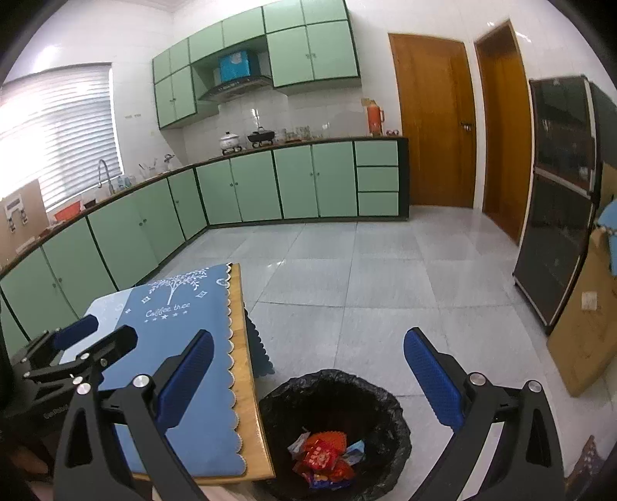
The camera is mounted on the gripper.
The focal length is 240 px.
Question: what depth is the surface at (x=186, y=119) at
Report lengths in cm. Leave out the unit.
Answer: 209.3

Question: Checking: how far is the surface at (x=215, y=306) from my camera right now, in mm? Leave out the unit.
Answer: 482

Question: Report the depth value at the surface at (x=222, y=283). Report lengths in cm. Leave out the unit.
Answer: 55.8

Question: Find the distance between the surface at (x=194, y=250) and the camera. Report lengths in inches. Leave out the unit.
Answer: 82.6

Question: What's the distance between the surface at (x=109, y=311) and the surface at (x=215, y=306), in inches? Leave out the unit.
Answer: 14.5

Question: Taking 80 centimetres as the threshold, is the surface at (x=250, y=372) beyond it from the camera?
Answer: no

